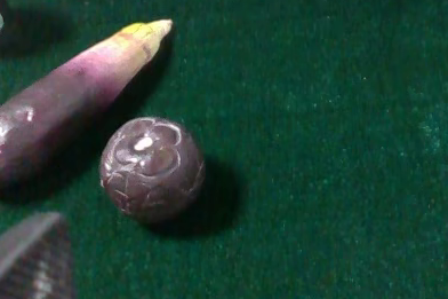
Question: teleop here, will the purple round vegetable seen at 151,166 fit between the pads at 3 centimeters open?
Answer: No.

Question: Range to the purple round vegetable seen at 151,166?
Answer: 38.0 centimeters.

